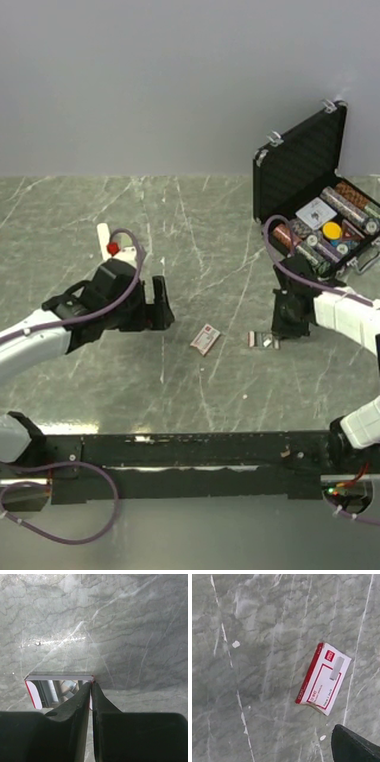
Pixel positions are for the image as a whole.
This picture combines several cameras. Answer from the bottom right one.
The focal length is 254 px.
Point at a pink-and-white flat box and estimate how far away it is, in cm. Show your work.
Location: (322, 678)
Edge pixels: (312, 706), (336, 648)
Apparent span = sqrt((336 - 312)**2 + (706 - 648)**2) = 63 px
Physical span ~ 6.5 cm
Distance = focal length * physical span / apparent span = 254 * 6.5 / 63 = 26.2 cm
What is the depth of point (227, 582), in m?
0.220
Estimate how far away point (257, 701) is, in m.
0.250
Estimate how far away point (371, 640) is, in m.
0.292
